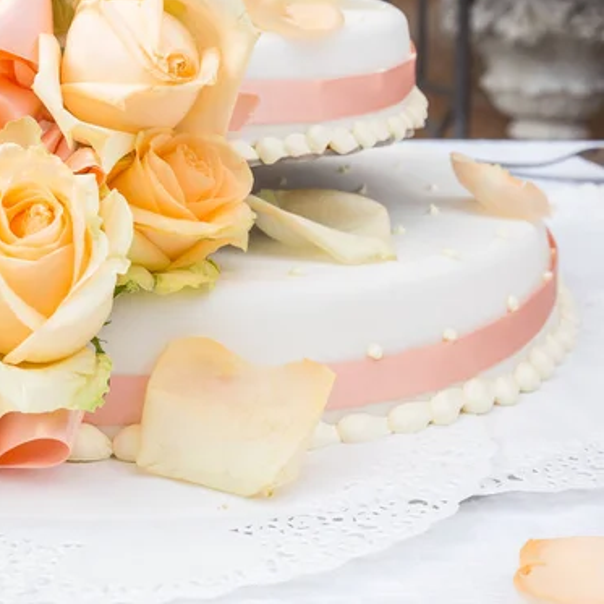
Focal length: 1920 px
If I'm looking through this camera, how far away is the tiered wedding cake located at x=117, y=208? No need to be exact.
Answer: 74 cm
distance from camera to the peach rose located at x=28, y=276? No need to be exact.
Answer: 72 cm
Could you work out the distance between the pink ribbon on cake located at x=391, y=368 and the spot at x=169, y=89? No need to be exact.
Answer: 17 cm
